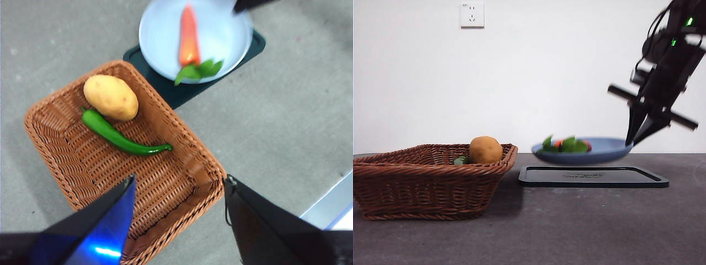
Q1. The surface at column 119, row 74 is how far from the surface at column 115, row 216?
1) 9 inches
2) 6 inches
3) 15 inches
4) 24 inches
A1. 3

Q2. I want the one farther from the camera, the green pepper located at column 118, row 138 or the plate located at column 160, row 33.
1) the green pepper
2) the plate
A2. 2

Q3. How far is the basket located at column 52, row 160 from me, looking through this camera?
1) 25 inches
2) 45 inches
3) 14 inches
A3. 3

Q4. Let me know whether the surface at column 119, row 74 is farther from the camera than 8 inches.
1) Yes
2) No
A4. 1

